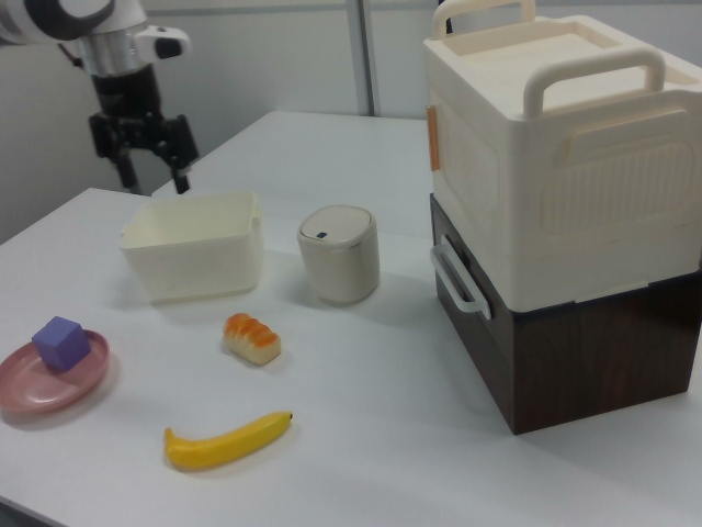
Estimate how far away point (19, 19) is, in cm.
67.9
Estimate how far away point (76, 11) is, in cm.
69.3
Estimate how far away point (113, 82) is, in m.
0.81
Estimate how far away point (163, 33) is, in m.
0.81
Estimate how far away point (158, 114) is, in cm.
85.0
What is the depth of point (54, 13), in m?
0.68
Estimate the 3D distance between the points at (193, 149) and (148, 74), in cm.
10.7
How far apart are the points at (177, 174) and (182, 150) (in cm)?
4.3
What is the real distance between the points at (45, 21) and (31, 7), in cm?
1.8
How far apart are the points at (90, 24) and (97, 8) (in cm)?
2.1
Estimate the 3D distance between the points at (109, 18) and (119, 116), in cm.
12.0
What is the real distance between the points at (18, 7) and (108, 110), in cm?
17.7
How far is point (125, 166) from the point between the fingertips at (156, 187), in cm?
5.2
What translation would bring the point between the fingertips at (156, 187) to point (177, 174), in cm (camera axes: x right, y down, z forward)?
3.9, -1.3, -4.0
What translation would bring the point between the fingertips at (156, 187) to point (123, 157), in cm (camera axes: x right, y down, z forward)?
-4.4, -4.0, -0.3
